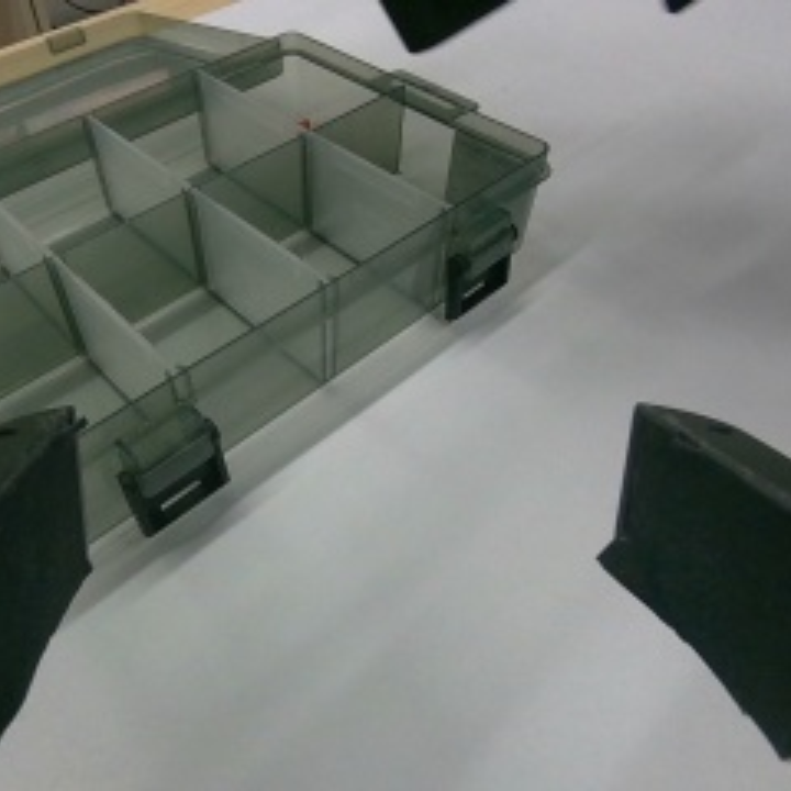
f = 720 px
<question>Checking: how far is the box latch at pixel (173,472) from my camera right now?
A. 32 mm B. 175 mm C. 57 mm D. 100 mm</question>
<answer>B. 175 mm</answer>
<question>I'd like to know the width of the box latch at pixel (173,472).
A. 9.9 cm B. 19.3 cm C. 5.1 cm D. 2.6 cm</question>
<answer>D. 2.6 cm</answer>
